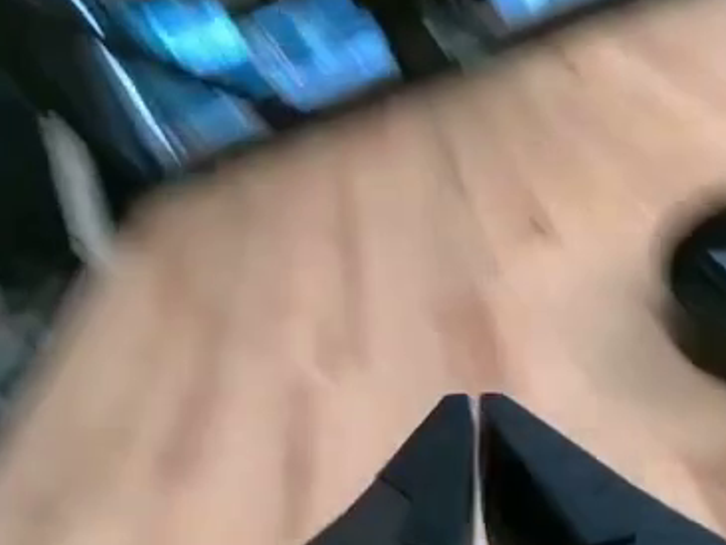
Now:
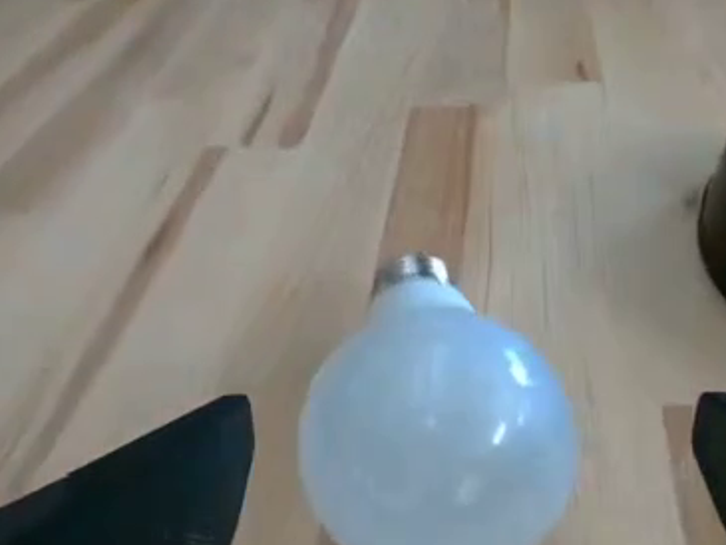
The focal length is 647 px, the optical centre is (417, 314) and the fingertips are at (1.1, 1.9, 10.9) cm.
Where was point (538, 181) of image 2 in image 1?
[538, 318]
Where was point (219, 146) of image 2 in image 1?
[301, 373]
